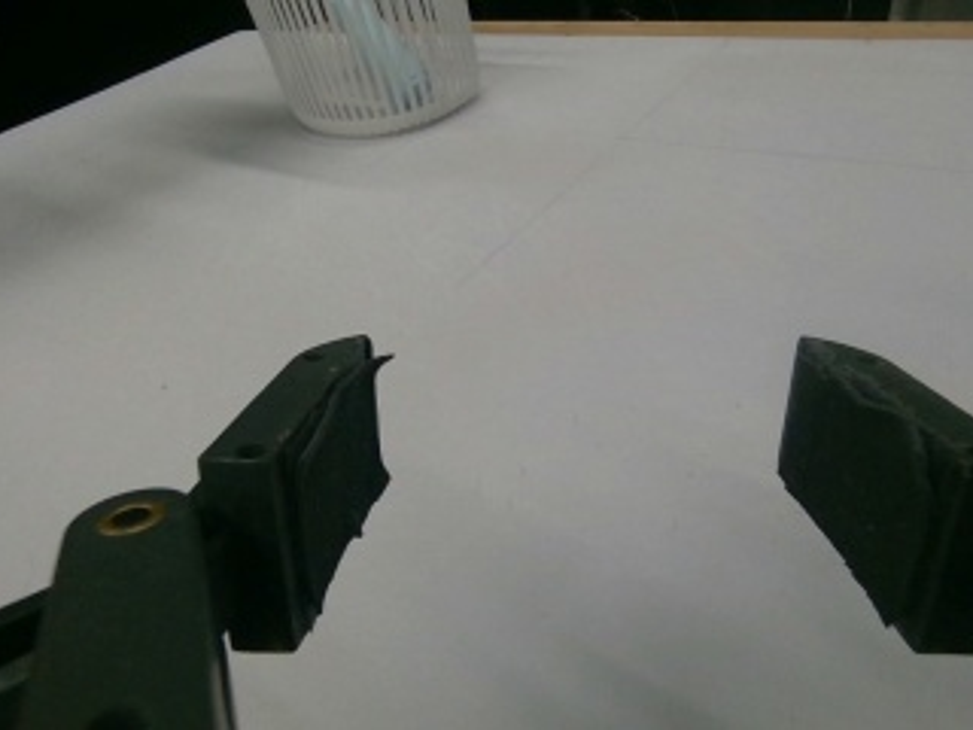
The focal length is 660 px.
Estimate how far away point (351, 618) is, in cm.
15.6
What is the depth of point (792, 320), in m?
0.209
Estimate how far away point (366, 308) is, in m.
0.251
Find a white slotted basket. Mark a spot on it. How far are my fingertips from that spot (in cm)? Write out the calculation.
Where the fingertips would meet: at (580, 403), depth: about 11.2 cm
White slotted basket: at (369, 56), depth: about 34.7 cm
Forward = object depth - fingertip depth = 34.7 - 11.2 = 23.5 cm
Right of the fingertips: about -9.2 cm
Down from the fingertips: about -16.9 cm
Total distance = sqrt(forward^2 + right^2 + down^2) = sqrt(23.5^2 + (-9.2)^2 + (-16.9)^2) = 30.4 cm
